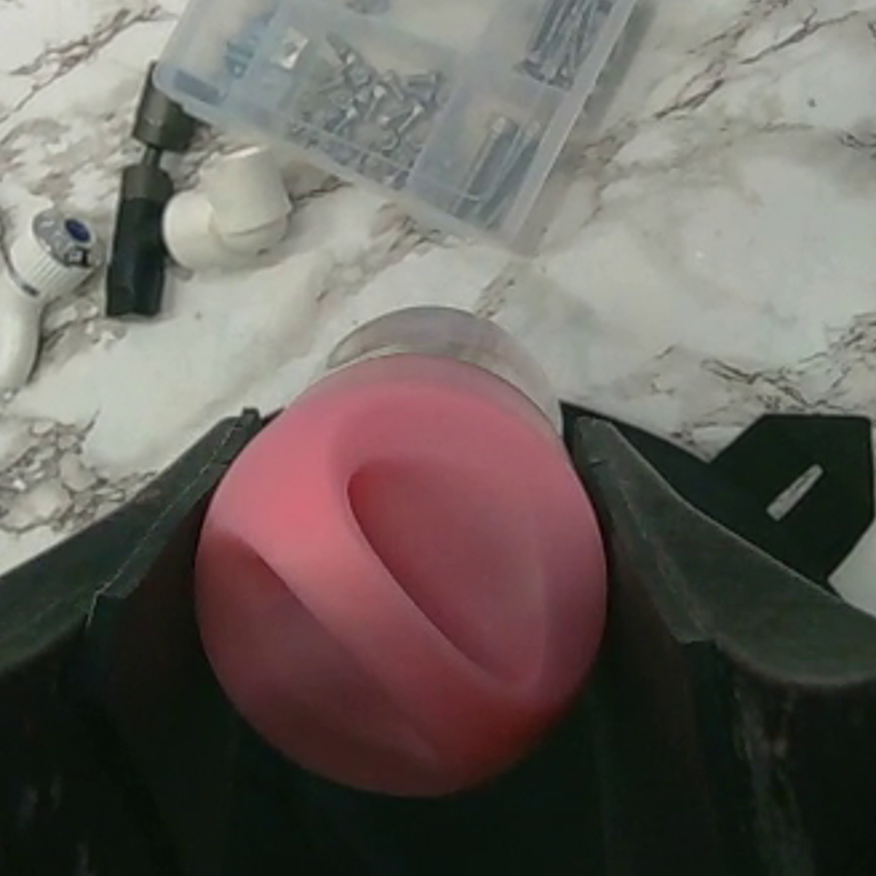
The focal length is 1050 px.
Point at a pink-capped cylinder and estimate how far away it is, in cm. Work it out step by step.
Pixel: (399, 559)
Opposite edges: (265, 428), (571, 703)
Size in the image = sqrt((571 - 265)^2 + (703 - 428)^2) = 411 px
Physical size: about 4.4 cm
Depth = focal length * physical size / size in the image = 1050 * 4.4 / 411 = 11.2 cm
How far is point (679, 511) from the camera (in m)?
0.106
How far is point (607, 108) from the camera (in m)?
0.449
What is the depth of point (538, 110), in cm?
42.5
